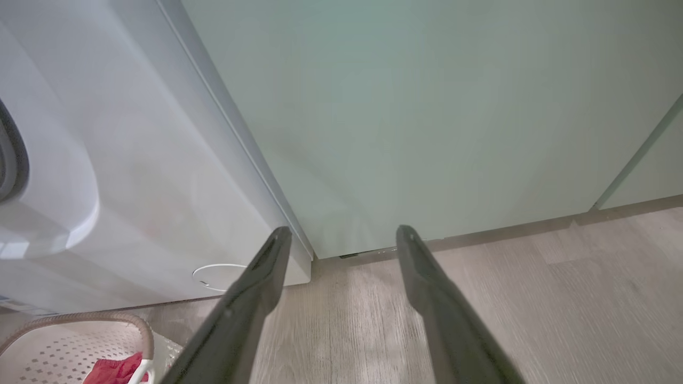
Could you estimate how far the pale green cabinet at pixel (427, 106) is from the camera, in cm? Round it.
23 cm
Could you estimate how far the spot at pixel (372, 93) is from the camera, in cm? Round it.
22 cm
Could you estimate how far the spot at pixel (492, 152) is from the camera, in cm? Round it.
28 cm
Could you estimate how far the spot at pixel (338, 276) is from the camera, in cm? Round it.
50 cm
